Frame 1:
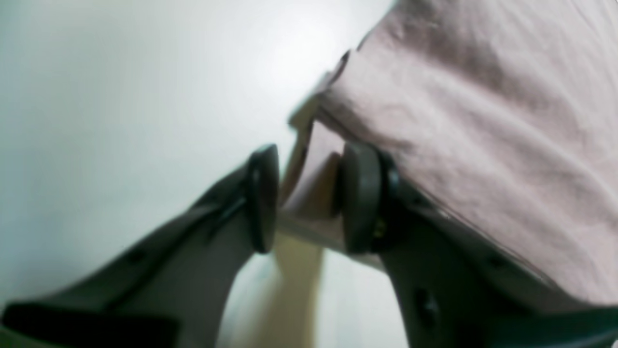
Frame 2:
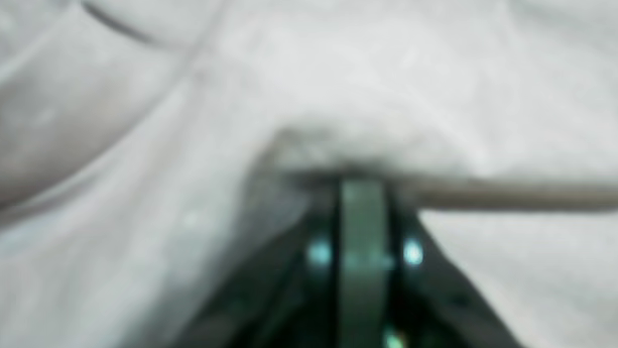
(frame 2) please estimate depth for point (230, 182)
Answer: 12 cm
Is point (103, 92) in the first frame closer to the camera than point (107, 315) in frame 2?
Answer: yes
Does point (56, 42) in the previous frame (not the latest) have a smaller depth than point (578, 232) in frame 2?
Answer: yes
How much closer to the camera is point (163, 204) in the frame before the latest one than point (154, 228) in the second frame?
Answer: 2 cm
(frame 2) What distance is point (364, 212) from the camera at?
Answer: 10 cm
